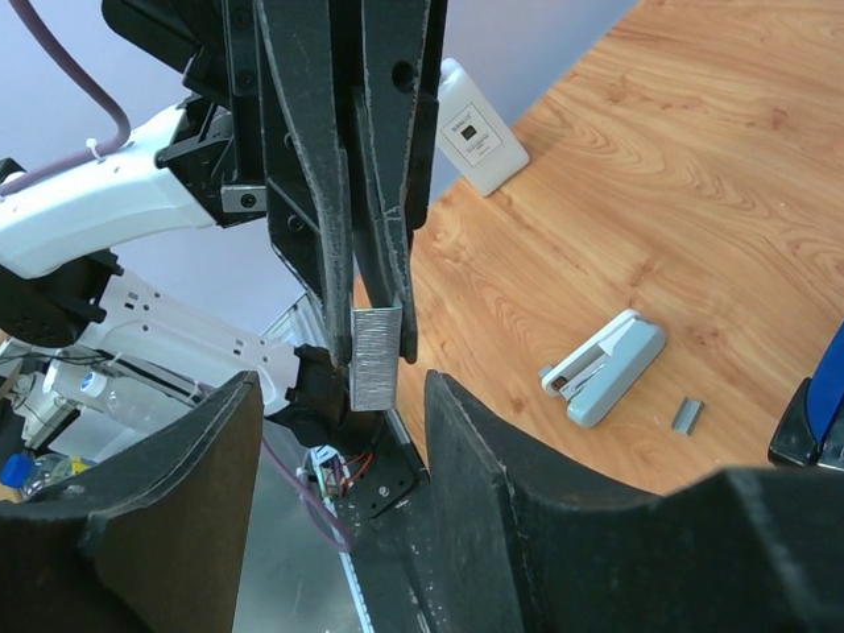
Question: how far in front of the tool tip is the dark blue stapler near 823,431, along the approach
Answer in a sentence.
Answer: Depth-wise, along the approach, the dark blue stapler near 823,431 lies in front of the fingers by 9.0 centimeters.

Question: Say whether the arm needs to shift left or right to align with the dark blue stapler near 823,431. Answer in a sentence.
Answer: With respect to the fingers, the dark blue stapler near 823,431 is located on the right.

